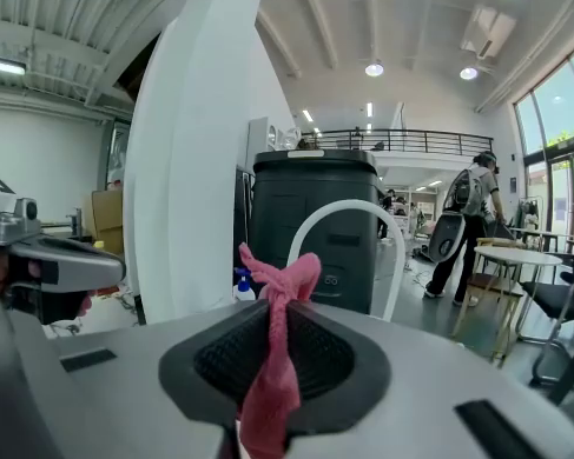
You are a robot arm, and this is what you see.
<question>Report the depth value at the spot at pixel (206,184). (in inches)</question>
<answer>17.7 inches</answer>
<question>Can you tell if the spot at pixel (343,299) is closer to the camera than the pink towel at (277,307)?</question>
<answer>nope</answer>
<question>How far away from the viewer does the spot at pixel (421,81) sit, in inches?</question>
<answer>133.8 inches</answer>
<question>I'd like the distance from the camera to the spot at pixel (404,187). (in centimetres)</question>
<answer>541.7 centimetres</answer>
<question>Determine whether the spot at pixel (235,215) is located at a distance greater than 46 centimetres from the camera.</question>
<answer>yep</answer>
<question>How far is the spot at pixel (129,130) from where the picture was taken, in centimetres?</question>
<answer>138.2 centimetres</answer>
